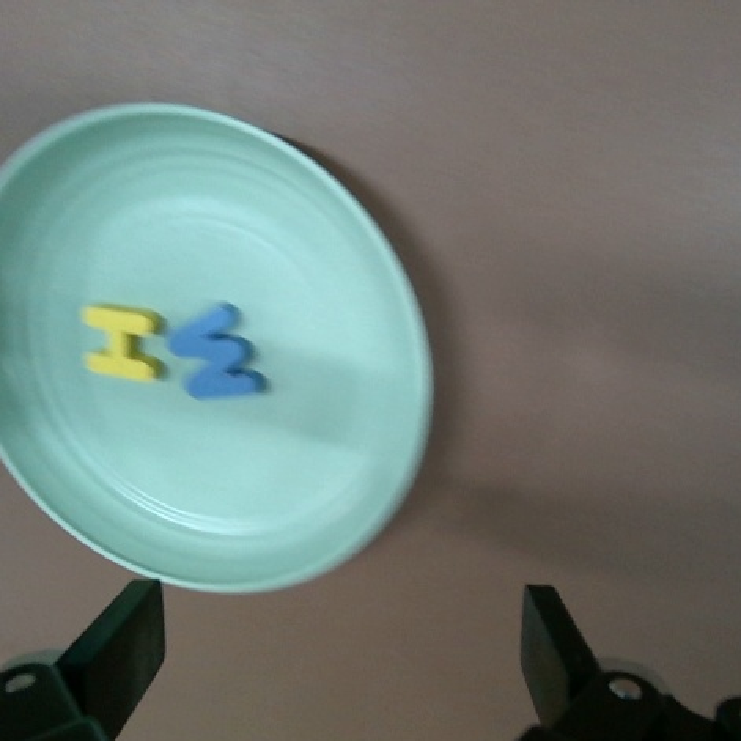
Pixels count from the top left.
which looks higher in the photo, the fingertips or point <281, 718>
The fingertips.
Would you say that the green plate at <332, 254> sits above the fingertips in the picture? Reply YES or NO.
YES.
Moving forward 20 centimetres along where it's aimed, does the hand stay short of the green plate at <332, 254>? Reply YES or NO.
NO.
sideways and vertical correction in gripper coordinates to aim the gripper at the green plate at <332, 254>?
Left by 0.9 centimetres and up by 10.6 centimetres.
